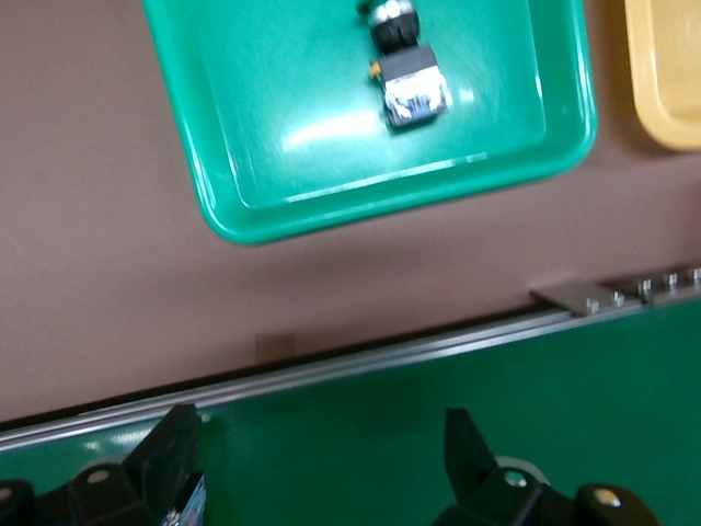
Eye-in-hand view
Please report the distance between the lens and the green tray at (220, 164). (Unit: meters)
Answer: 0.275
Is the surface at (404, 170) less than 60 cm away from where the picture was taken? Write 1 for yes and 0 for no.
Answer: 1
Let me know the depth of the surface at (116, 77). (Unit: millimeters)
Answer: 276
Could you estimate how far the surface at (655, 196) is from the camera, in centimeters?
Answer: 28.6
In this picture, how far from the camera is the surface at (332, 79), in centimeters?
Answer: 27.6
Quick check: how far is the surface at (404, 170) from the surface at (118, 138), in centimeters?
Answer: 19.3
